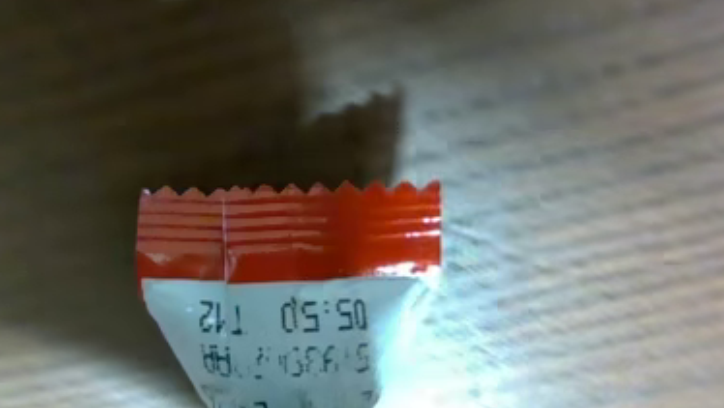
Length of the straight line joining the spot at column 674, row 387 and the spot at column 422, row 211 (mm)? Roughly is fine.
Answer: Approximately 59 mm.
Length of the straight line joining the spot at column 523, row 381 and the spot at column 645, row 335 (mm)? Roughly is fine.
Answer: Approximately 19 mm.
Length of the straight line joining the spot at column 519, row 157 and the spot at column 304, row 314 (mm)? Roughly is fine.
Answer: Approximately 31 mm.
Would you say the spot at column 525, row 80 or the spot at column 645, row 335 is farther from the camera?
Answer: The spot at column 645, row 335.
